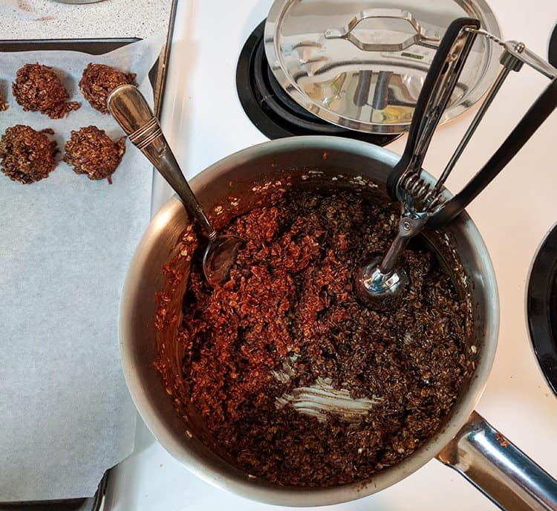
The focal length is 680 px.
1. Where along the depth axis is the electric stove burner at pixel (279, 102), counting from the camera (cm)? Answer in JSON.
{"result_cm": 51.6}
2. Of the two, the spot at pixel (82, 233) and the black scoop handle at pixel (427, 98), which one is farther back? Answer in JSON.
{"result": "spot at pixel (82, 233)"}
3. Estimate how far from the lens the spot at pixel (232, 439) is. Report lengths in cm. Answer in JSON.
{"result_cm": 43.7}
4. Guess how far the chocolate oatmeal mixture at pixel (319, 343) is from the lens. Report lengths in cm. Answer in JSON.
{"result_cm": 47.1}
5. Need the camera-distance difference: the lid handle at pixel (382, 46) minus the metal spoon at pixel (171, 171). Report lengths in cm. Answer in JSON.
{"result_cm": 11.5}
6. Estimate depth: the spot at pixel (220, 240). Report lengths in cm. Answer in JSON.
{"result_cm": 45.8}
7. The black scoop handle at pixel (427, 98) and the lid handle at pixel (382, 46): distance (cm)? Answer in JSON.
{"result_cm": 19.3}
